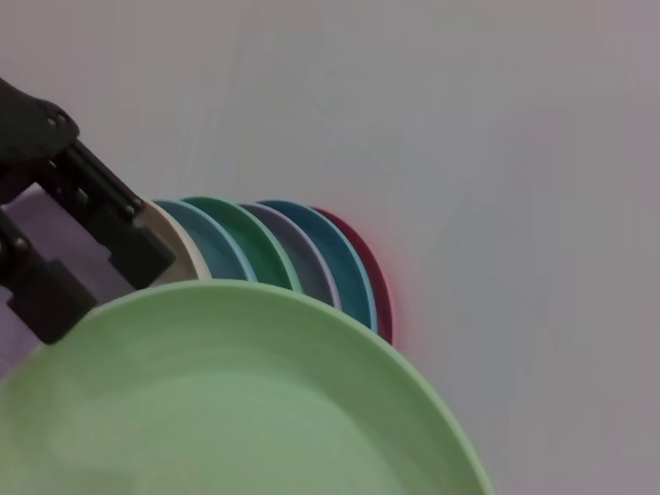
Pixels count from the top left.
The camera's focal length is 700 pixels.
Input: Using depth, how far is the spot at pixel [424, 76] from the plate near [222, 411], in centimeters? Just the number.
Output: 30.4
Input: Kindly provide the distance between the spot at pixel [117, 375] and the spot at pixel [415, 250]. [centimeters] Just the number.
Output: 26.7
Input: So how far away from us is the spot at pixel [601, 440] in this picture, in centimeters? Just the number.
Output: 43.3
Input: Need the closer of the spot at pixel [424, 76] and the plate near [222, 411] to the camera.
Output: plate near [222, 411]
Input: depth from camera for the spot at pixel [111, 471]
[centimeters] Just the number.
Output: 29.4
